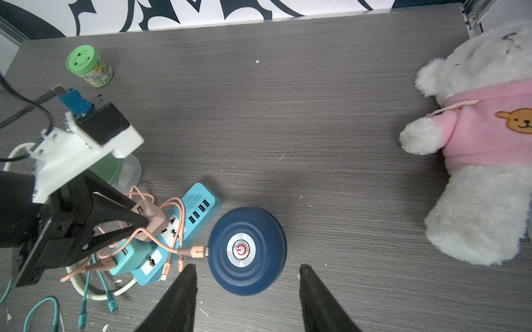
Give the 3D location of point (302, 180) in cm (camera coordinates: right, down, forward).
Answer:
(7.6, 1.9, 30.9)

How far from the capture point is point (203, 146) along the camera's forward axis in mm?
356

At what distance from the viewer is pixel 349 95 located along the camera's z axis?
34.1 centimetres

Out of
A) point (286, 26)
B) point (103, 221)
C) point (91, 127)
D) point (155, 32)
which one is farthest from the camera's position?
point (155, 32)

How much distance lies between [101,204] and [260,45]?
403mm

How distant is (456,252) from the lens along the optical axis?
0.198 m

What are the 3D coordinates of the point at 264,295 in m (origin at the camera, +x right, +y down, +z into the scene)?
(0.012, 0.173, 0.269)

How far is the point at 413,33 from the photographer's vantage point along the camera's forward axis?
0.359 meters

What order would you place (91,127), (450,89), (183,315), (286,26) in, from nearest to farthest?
(183,315)
(91,127)
(450,89)
(286,26)

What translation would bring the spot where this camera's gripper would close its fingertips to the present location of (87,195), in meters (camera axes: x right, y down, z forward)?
(-0.162, -0.026, 0.083)

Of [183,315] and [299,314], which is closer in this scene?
[183,315]

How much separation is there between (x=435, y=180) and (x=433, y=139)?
0.204 feet

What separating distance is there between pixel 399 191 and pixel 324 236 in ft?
0.429

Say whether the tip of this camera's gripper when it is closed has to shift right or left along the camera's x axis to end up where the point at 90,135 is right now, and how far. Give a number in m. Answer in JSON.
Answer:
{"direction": "left", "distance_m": 0.146}

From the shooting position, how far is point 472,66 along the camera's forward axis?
10.05 inches

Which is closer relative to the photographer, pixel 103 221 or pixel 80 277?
pixel 103 221

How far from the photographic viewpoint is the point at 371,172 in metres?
0.294

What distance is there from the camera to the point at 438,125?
0.254 meters

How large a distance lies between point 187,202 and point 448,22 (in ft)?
1.878

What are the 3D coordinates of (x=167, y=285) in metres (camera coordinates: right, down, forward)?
(-0.139, 0.173, 0.292)

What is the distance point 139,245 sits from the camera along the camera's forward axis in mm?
248

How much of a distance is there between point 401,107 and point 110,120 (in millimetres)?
414

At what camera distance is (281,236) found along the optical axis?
19.1 cm

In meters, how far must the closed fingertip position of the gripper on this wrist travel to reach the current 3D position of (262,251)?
0.085

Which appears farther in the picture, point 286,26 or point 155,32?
point 155,32

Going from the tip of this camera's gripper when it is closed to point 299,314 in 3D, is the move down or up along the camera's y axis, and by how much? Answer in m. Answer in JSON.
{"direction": "down", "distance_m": 0.138}

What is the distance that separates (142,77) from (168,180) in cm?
26.0
